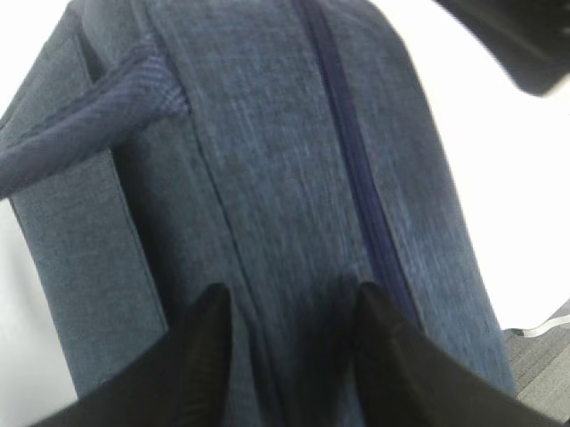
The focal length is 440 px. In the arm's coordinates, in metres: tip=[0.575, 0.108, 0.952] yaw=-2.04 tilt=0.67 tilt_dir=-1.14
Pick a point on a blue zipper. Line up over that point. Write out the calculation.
Blue zipper: pixel (383, 255)
Going straight down, the gripper lands at: (295, 328)
Error right in the image ≈ 0.025 m
Error up in the image ≈ 0.021 m
Image right, in the arm's axes = (cos(yaw), sin(yaw)) = (cos(-2.04), sin(-2.04)) = (-0.452, -0.892)
Image up, in the arm's axes = (-sin(yaw), cos(yaw)) = (0.892, -0.452)
Move = error right * image right + error up * image up = 0.025 * (-0.452, -0.892) + 0.021 * (0.892, -0.452) = (0.007, -0.032) m
Target = tip + move = (0.575, 0.108) + (0.007, -0.032) = (0.582, 0.076) m
Length of the move = sqrt(0.007^2 + (-0.032)^2) = 0.033 m
Lined up to begin with (within 0.02 m)? 0.033 >= 0.02, so no
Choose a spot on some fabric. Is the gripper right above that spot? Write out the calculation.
Fabric: pixel (234, 190)
Going straight down, the gripper lands at: (295, 328)
Error right in the image ≈ -0.019 m
Error up in the image ≈ 0.036 m
Image right, in the arm's axes = (cos(yaw), sin(yaw)) = (cos(-2.04), sin(-2.04)) = (-0.452, -0.892)
Image up, in the arm's axes = (-sin(yaw), cos(yaw)) = (0.892, -0.452)
Move = error right * image right + error up * image up = -0.019 * (-0.452, -0.892) + 0.036 * (0.892, -0.452) = (0.041, 0.001) m
Target = tip + move = (0.575, 0.108) + (0.041, 0.001) = (0.616, 0.109) m
Length of the move = sqrt(0.041^2 + 0.001^2) = 0.041 m
Lined up (within 0.02 m)? 0.041 >= 0.02, so no
